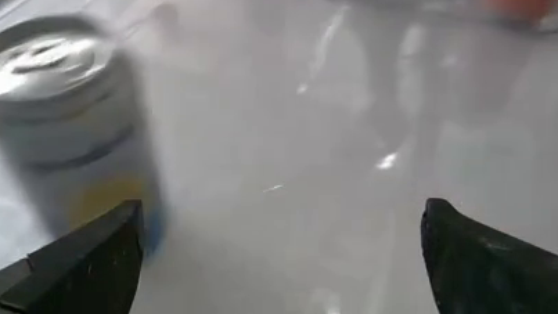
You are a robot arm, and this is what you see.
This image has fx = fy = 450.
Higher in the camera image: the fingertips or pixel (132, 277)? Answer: The fingertips.
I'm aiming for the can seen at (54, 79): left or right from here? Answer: Left.
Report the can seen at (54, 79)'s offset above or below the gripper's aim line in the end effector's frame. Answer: Up: 0.022 m.
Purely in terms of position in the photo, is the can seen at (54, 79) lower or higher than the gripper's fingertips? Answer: Higher.
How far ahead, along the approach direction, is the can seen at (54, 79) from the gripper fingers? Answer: 0.067 m.
